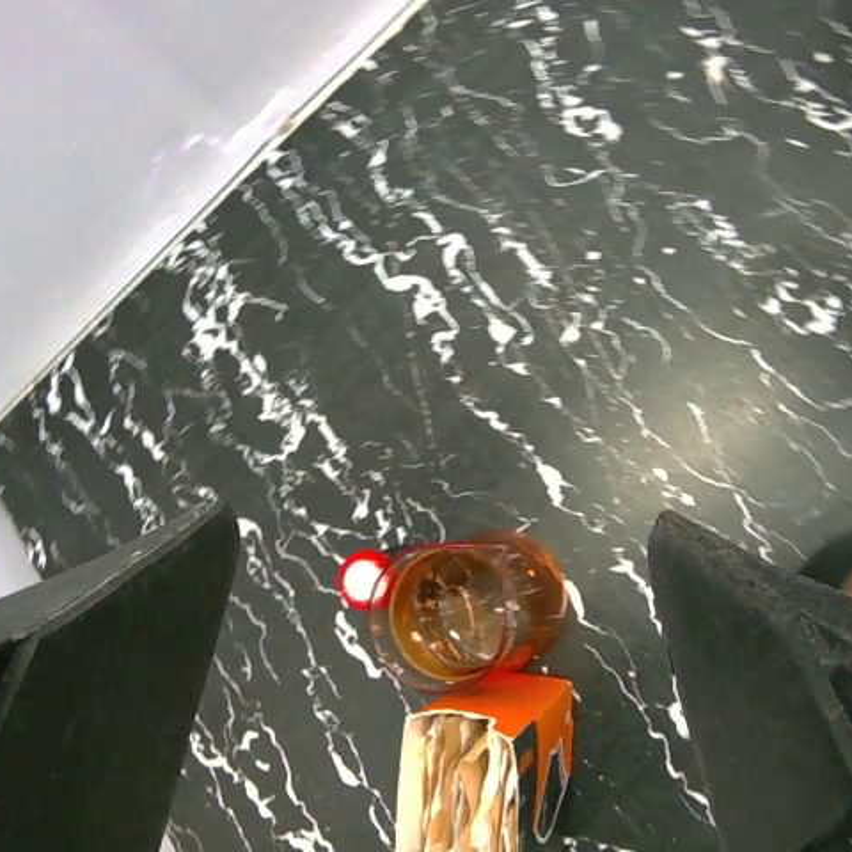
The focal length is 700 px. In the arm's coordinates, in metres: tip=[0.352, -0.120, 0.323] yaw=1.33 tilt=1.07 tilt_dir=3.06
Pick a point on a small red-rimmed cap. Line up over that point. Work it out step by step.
Small red-rimmed cap: at (359, 575)
Spot straight below the gripper: (584, 541)
Gap right in the picture ≈ -0.125 m
Gap up in the picture ≈ -0.021 m
Picture right, in the arm's axes = (cos(yaw), sin(yaw)) = (cos(1.33), sin(1.33)) = (0.238, 0.971)
Picture up, in the arm's axes = (-sin(yaw), cos(yaw)) = (-0.971, 0.238)
Move = gap right × picture right + gap up × picture up = -0.125 × (0.238, 0.971) + (-0.021) × (-0.971, 0.238) = (-0.009, -0.126) m
Goal = tip + move = (0.352, -0.120) + (-0.009, -0.126) = (0.343, -0.246) m
Length of the move = √((-0.009)² + (-0.126)²) = 0.126 m
Lined up before the move (within 0.02 m)? 0.126 ≥ 0.02, so no
